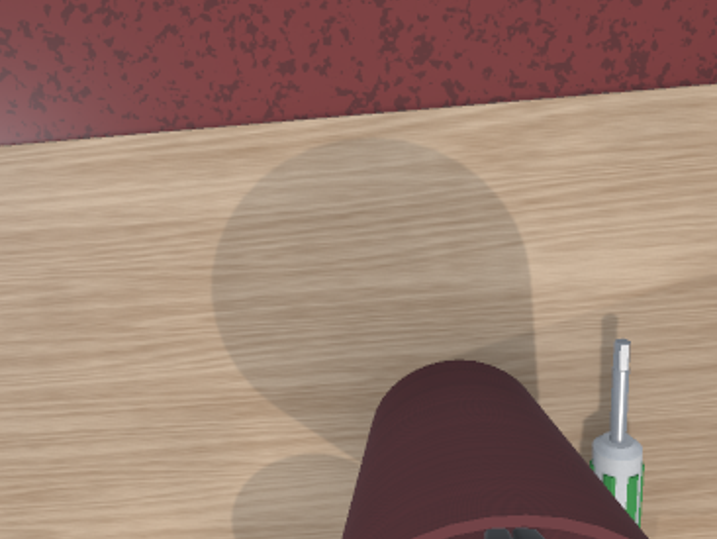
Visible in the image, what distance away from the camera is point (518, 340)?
0.735ft

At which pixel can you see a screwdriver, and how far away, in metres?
(620,447), 0.221 metres

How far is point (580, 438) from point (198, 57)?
18.9cm

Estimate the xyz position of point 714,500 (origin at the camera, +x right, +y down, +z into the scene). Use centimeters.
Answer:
(13.9, 9.1, 24.5)

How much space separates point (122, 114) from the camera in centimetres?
20.4

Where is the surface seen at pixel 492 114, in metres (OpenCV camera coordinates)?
(0.042, -0.048, 0.199)

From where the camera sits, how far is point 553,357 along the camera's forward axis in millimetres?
226

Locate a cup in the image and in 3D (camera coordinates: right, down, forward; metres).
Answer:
[469, 479], at (0.026, 0.049, 0.146)

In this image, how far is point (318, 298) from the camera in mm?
220

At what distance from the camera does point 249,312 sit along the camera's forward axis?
8.76 inches

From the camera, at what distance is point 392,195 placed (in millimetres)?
208

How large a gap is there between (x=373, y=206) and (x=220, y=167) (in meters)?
0.05

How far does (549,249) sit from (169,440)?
0.512ft

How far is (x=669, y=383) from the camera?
0.749 ft

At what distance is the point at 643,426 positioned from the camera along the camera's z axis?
23.4 centimetres
